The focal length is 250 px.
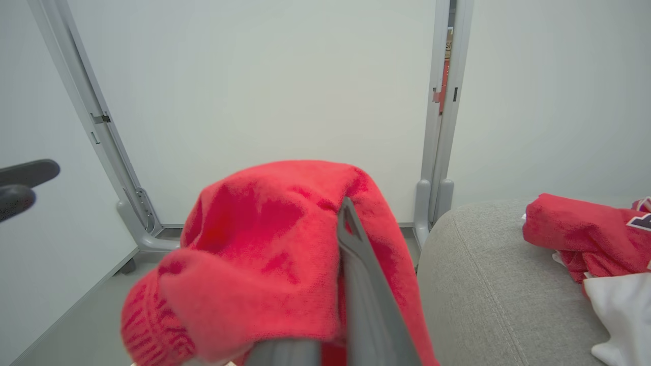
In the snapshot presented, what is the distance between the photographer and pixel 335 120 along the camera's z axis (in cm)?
69.9

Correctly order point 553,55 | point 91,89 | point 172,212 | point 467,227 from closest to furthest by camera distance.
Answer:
point 467,227 < point 553,55 < point 91,89 < point 172,212

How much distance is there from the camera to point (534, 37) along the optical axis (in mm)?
560

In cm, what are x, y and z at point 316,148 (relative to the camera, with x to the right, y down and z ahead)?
(-2.3, -10.1, 74.0)

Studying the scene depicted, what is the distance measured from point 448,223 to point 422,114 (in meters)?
0.355

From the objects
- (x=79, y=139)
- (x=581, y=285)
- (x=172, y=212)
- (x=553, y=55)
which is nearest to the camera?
(x=581, y=285)

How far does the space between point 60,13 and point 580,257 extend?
1151 millimetres

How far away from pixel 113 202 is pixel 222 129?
1.287 feet

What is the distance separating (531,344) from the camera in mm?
224

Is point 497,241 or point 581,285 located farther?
point 497,241

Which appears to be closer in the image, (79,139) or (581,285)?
(581,285)

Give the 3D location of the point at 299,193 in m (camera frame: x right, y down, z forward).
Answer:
(-0.009, 0.004, 0.090)

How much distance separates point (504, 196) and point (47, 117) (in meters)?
1.224

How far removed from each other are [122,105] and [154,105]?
10.9cm

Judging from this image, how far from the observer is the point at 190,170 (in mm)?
816

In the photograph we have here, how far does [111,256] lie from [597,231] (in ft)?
3.386

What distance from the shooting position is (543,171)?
0.689 meters

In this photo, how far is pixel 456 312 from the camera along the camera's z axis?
0.314 metres

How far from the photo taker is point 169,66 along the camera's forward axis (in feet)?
2.216

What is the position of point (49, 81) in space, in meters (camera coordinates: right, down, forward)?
(-0.660, -0.242, 0.561)

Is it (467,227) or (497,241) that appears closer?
(497,241)

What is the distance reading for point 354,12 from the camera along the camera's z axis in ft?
1.915

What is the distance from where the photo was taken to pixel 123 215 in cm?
75.2
